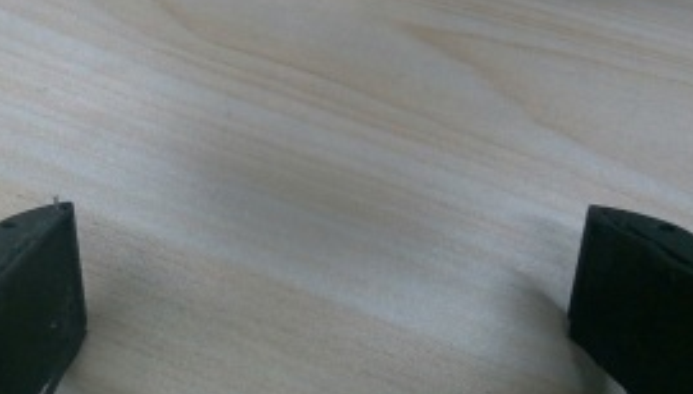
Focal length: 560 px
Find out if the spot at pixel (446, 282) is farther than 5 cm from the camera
yes

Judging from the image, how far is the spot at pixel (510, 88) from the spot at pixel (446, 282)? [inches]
2.0 in

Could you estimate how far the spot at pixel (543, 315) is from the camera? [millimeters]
105 mm

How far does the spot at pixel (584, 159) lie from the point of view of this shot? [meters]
0.122 m

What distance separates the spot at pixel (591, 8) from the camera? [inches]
5.6 in

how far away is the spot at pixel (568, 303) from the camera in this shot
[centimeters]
10.7 cm

